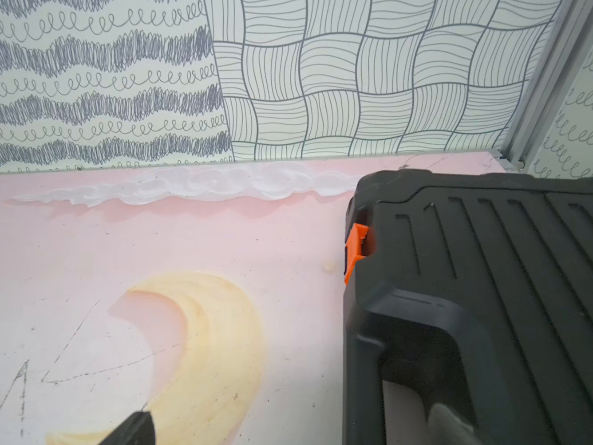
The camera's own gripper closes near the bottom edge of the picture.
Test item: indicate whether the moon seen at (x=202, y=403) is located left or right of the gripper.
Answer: left
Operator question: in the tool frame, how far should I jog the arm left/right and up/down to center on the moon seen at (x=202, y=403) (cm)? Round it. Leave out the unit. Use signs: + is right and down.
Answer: [-6, 8]
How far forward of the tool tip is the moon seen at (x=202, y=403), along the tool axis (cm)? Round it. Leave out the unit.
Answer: 7
